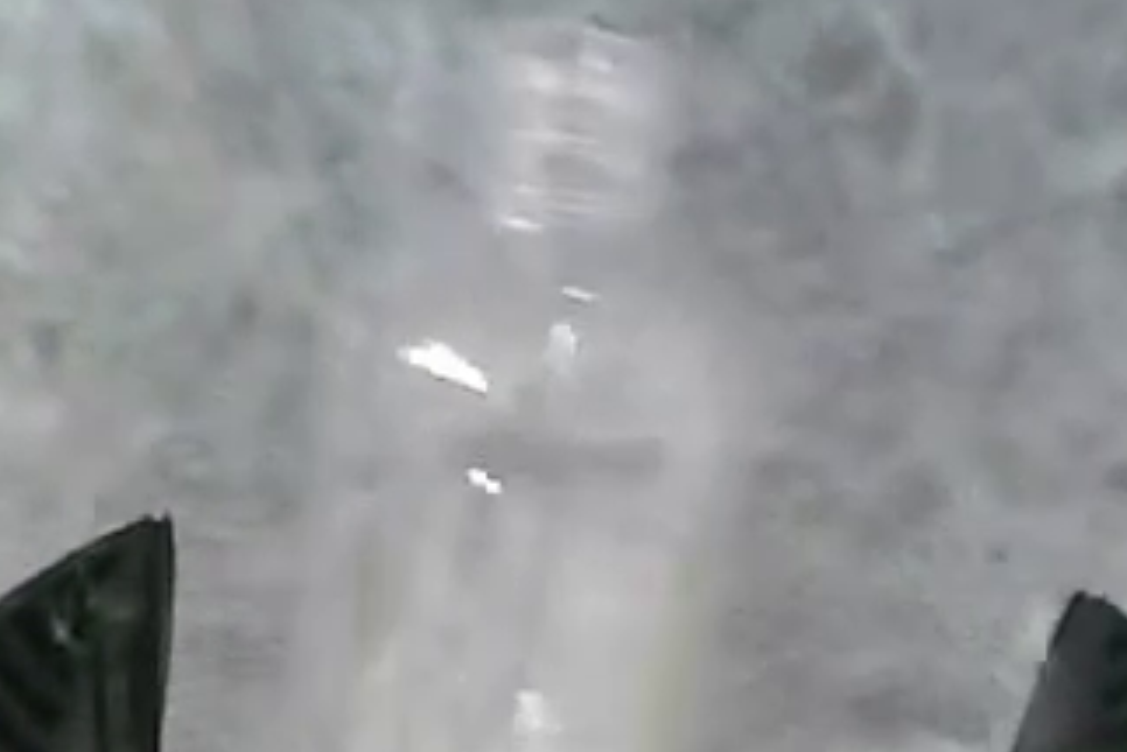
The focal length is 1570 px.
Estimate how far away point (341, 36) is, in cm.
16.2
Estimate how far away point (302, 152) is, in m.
0.167
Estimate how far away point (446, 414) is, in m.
0.179
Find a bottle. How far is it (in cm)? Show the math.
Pixel: (523, 501)
Edges: (312, 576), (692, 656)
Apparent span = sqrt((692 - 312)**2 + (656 - 576)**2) = 388 px
Real span ~ 4.8 cm
Distance from the camera = focal length * real span / apparent span = 1570 * 4.8 / 388 = 19.4 cm
